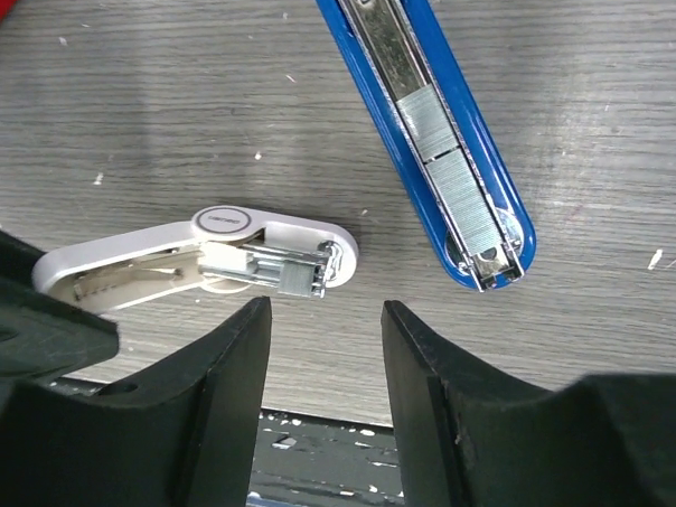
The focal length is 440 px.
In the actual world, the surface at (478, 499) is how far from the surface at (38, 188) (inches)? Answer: ~9.0 inches
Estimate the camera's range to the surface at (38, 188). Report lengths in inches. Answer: ~8.2 inches
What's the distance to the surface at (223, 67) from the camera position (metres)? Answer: ~0.172 metres
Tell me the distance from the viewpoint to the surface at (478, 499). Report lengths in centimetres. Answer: ~6.4 centimetres
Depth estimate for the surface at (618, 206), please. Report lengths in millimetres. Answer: ~162 millimetres
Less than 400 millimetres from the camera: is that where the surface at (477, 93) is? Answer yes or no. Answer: yes
